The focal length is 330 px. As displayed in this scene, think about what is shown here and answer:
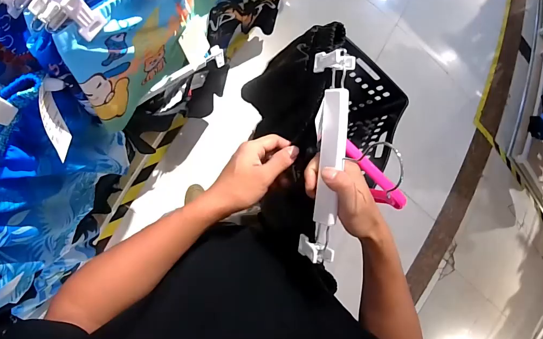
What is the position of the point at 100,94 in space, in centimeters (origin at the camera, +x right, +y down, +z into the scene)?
(-18.2, -8.4, 31.6)

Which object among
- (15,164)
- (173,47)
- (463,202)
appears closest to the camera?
(15,164)

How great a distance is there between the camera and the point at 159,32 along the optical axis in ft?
1.164

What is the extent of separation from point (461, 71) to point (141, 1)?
91.71 inches

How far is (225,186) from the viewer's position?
38.2cm

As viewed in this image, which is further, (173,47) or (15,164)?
(173,47)

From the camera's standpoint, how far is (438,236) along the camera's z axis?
1.873 m

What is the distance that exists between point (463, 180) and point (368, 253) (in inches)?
75.85

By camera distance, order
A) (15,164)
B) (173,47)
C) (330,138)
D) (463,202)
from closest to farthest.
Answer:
(15,164) → (330,138) → (173,47) → (463,202)

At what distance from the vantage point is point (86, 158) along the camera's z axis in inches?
16.53

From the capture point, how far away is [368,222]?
368 mm

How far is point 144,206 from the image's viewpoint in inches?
57.35

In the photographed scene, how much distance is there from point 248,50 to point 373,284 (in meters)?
1.434

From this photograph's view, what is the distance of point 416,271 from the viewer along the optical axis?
1.837 m

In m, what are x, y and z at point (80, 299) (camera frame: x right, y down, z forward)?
(-0.216, 0.147, 0.309)

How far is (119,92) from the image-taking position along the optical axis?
360 millimetres

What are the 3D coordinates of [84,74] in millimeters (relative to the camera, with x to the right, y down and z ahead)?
(-178, -96, 275)

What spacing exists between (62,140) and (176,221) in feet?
0.521

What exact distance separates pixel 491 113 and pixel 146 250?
2.548 meters

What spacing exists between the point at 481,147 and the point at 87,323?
2494 mm

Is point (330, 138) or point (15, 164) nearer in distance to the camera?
point (15, 164)

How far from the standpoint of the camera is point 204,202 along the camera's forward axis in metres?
0.373
